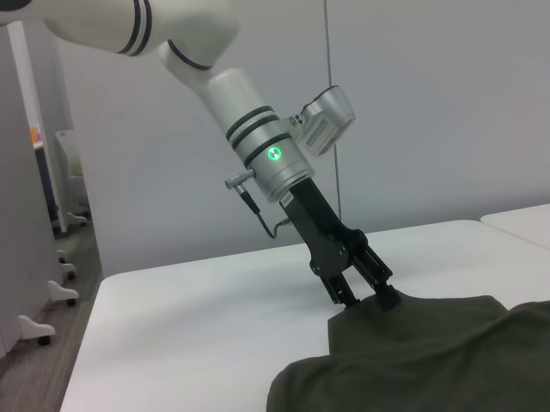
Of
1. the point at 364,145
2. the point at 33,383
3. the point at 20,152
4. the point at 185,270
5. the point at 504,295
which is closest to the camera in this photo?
the point at 504,295

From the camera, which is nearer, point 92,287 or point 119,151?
point 119,151

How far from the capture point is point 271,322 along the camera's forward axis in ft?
1.87

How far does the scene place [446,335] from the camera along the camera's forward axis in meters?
0.49

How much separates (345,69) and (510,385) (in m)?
0.57

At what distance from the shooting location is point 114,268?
2.713 ft

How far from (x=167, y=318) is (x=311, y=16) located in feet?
1.66

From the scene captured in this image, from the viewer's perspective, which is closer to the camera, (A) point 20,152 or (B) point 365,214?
(B) point 365,214

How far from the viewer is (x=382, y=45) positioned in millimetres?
838

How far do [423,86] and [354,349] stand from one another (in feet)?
1.73

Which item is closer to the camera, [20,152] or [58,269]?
[20,152]

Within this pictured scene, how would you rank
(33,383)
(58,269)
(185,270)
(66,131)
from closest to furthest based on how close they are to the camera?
(185,270) < (33,383) < (58,269) < (66,131)

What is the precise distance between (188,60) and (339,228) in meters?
0.23

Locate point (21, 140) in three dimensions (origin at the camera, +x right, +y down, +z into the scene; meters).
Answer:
(-1.202, -0.312, 2.448)

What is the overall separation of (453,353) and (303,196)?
203 mm

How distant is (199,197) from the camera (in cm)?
83.0

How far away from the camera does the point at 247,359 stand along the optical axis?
0.50 metres

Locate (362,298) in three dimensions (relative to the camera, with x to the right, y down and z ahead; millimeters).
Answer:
(97, 107, 614)

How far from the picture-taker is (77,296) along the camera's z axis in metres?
2.57

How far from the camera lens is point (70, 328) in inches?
91.76

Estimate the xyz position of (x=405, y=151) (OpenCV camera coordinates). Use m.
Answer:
(0.212, -0.095, 0.884)

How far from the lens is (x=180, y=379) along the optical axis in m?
0.47

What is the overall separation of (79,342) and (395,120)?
1819 millimetres
